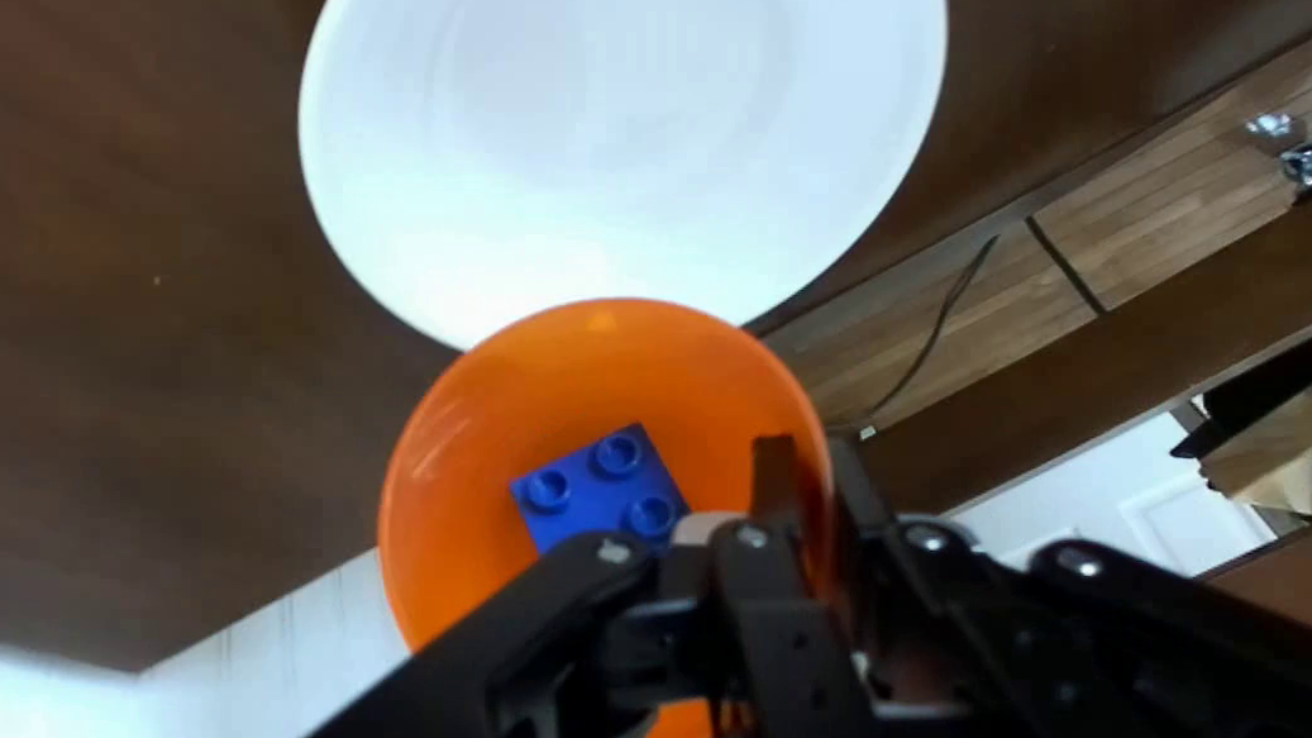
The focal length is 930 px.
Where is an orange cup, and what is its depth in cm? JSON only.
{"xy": [583, 381], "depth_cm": 18.6}
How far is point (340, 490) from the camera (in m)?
0.315
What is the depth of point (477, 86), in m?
0.195
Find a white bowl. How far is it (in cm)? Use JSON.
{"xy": [618, 109], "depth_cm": 21.1}
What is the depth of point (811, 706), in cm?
8.7
